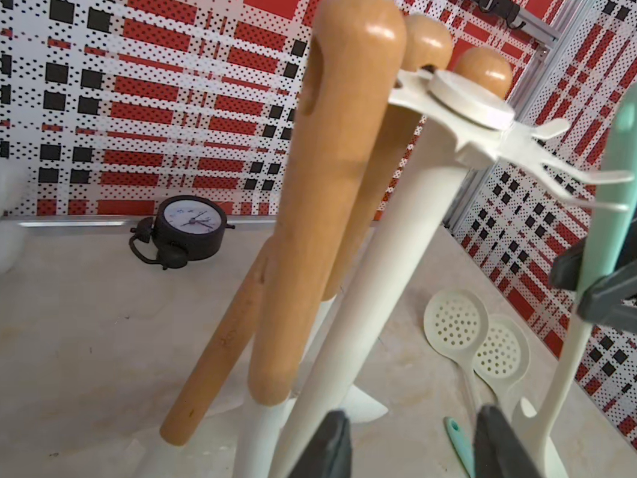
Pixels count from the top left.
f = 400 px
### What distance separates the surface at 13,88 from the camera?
0.509m

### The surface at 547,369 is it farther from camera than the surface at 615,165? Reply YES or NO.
YES

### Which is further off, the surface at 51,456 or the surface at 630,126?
the surface at 51,456

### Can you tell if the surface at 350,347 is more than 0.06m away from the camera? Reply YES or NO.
YES

